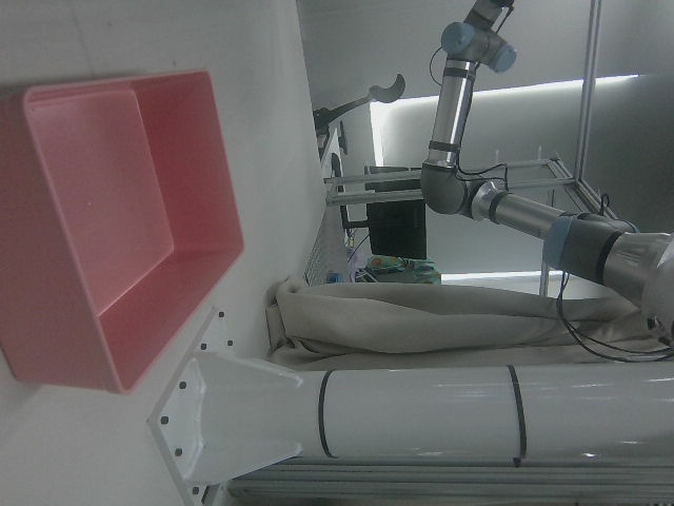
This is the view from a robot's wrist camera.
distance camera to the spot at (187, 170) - 64 cm.
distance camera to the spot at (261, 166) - 111 cm.
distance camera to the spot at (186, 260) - 64 cm.
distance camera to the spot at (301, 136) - 153 cm.
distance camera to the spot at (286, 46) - 142 cm.
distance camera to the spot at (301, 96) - 157 cm.
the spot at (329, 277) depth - 186 cm.
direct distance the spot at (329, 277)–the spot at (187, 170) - 125 cm.
